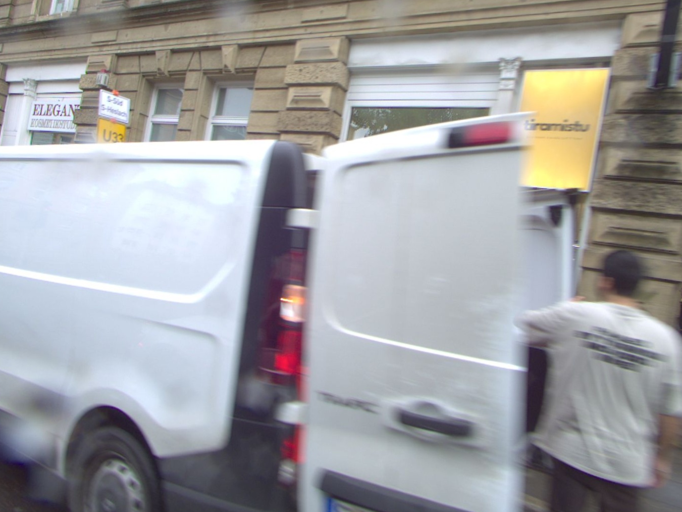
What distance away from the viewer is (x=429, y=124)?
1.70 metres

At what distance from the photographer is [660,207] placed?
510 cm

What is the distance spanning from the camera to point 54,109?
11004 mm

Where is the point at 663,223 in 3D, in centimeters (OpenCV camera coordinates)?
(325, -32, 507)

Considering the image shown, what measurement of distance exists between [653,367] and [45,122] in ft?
40.9

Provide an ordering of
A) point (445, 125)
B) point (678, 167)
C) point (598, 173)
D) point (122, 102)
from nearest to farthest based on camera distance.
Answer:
1. point (445, 125)
2. point (678, 167)
3. point (598, 173)
4. point (122, 102)

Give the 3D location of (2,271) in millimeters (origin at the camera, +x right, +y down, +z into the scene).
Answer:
(-1852, 80, 2699)

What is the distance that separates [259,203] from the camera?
1.91 meters

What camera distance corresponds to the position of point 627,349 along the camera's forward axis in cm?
213

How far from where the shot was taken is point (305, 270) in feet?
5.56

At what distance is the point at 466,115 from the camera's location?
1.63 metres

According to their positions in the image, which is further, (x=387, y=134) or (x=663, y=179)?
(x=663, y=179)

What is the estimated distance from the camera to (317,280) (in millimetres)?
1904

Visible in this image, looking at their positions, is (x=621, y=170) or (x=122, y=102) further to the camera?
(x=122, y=102)

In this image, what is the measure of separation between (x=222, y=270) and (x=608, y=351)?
166 centimetres

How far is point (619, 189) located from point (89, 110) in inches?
373

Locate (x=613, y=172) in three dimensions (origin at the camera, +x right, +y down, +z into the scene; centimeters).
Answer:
(291, -85, 536)

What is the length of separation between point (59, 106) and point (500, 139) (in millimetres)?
11816

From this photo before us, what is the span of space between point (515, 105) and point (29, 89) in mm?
13006

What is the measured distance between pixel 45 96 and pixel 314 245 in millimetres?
12273

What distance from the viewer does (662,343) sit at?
6.94 feet

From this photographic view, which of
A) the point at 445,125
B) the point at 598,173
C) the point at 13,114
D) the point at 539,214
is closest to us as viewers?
the point at 539,214
